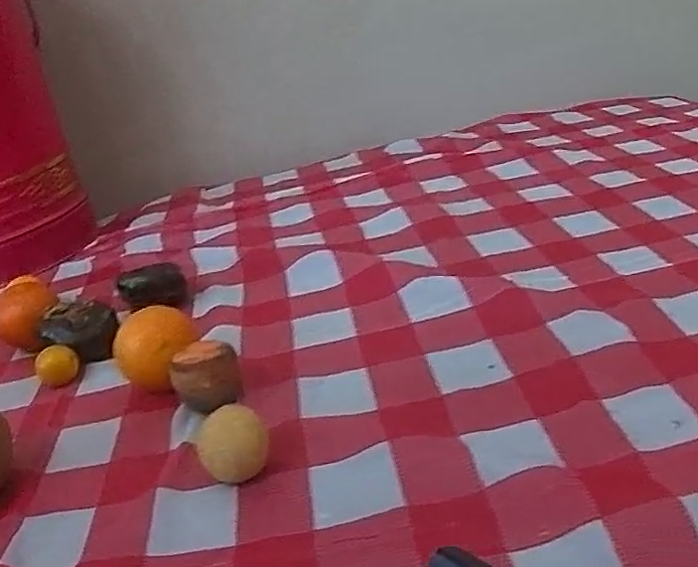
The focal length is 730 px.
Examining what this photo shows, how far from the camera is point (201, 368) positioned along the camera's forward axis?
11.47 inches

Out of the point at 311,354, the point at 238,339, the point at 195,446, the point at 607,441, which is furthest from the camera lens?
the point at 238,339

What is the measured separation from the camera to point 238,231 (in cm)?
50.6

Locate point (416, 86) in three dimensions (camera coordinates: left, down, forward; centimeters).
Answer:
(-6.8, -18.3, 67.2)

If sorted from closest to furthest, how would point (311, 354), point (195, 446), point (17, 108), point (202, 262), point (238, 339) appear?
point (195, 446), point (311, 354), point (238, 339), point (202, 262), point (17, 108)

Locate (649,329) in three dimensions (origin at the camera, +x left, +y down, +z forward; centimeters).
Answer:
(-13.0, 1.6, 29.7)

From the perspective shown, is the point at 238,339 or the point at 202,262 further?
the point at 202,262

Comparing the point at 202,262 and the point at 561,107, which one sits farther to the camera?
the point at 561,107

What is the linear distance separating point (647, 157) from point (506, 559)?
15.95 inches

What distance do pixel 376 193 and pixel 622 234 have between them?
7.77 inches

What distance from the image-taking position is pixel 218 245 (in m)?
0.482

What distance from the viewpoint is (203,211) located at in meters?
0.572

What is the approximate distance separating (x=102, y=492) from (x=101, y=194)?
45.4cm

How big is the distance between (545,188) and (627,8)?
32.1 cm

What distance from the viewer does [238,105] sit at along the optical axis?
65.4 centimetres

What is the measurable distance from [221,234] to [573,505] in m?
0.350

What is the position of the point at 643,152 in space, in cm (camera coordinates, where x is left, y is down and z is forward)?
(-22.9, -10.3, 53.0)

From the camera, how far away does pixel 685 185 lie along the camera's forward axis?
1.479 feet

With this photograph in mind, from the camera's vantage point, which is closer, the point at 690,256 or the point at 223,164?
the point at 690,256

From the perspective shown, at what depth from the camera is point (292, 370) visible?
0.321 meters

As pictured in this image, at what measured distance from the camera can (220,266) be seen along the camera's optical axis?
0.456 meters

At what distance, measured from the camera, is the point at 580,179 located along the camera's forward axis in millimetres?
492

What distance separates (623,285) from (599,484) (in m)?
0.147
